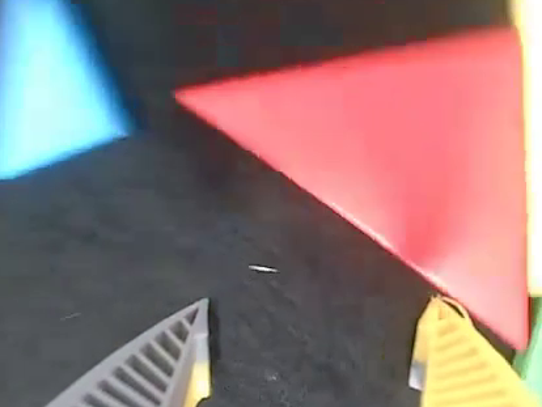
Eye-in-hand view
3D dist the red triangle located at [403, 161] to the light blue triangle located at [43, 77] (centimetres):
8.0
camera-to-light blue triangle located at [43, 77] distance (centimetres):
12.6
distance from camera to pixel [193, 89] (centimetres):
13.2
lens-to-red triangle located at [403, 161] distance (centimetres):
13.3
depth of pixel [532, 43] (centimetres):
12.0
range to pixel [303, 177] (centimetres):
13.6
